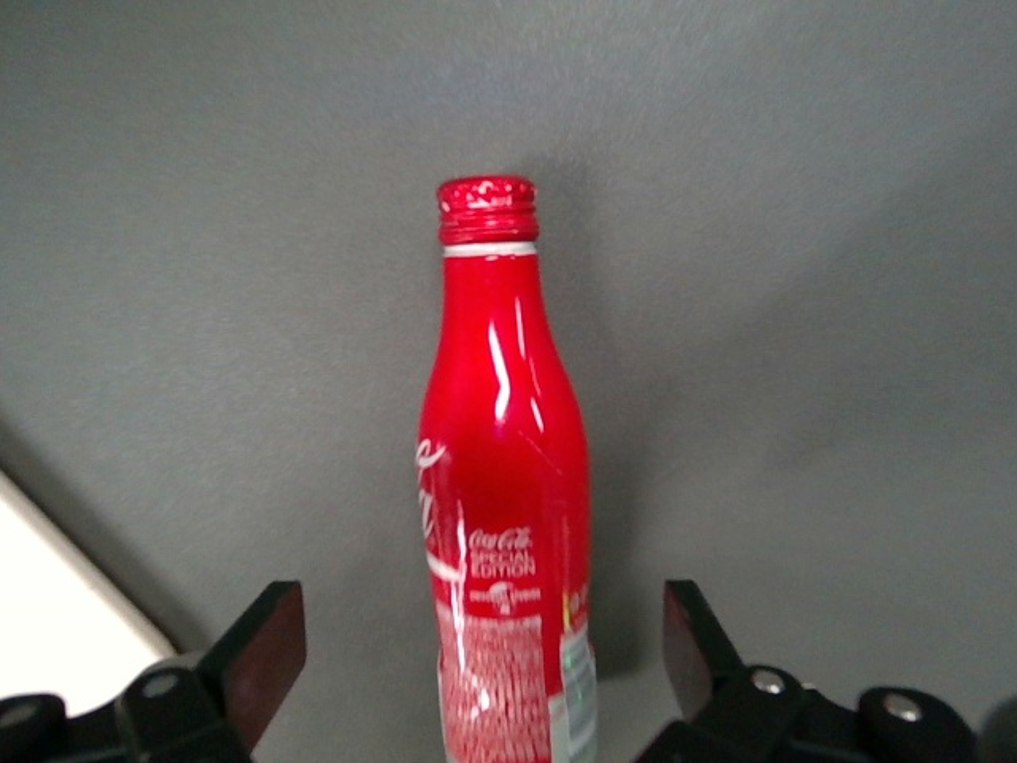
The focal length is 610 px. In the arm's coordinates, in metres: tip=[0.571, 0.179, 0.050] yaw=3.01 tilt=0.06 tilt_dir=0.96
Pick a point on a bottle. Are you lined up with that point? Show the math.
Bottle: pixel (506, 477)
Where the gripper would land: (477, 589)
Offset right in the picture ≈ 0.008 m
Offset up in the picture ≈ 0.029 m
Picture right, in the arm's axes = (cos(yaw), sin(yaw)) = (cos(3.01), sin(3.01)) = (-0.991, 0.131)
Picture up, in the arm's axes = (-sin(yaw), cos(yaw)) = (-0.131, -0.991)
Move = offset right * picture right + offset up * picture up = 0.008 * (-0.991, 0.131) + 0.029 * (-0.131, -0.991) = (-0.012, -0.028) m
New position = tip + move = (0.571, 0.179) + (-0.012, -0.028) = (0.559, 0.151) m
Distance to move = sqrt((-0.012)^2 + (-0.028)^2) = 0.030 m
Lined up (within 0.02 m)? 0.030 >= 0.02, so no
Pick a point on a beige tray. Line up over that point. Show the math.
Beige tray: pixel (46, 588)
Where the gripper would land: (477, 589)
Offset right in the picture ≈ -0.156 m
Offset up in the picture ≈ -0.026 m
Picture right, in the arm's axes = (cos(yaw), sin(yaw)) = (cos(3.01), sin(3.01)) = (-0.991, 0.131)
Picture up, in the arm's axes = (-sin(yaw), cos(yaw)) = (-0.131, -0.991)
Move = offset right * picture right + offset up * picture up = -0.156 * (-0.991, 0.131) + (-0.026) * (-0.131, -0.991) = (0.158, 0.005) m
New position = tip + move = (0.571, 0.179) + (0.158, 0.005) = (0.729, 0.184) m
Distance to move = sqrt(0.158^2 + 0.005^2) = 0.158 m
Lined up already (within 0.02 m)? 0.158 >= 0.02, so no
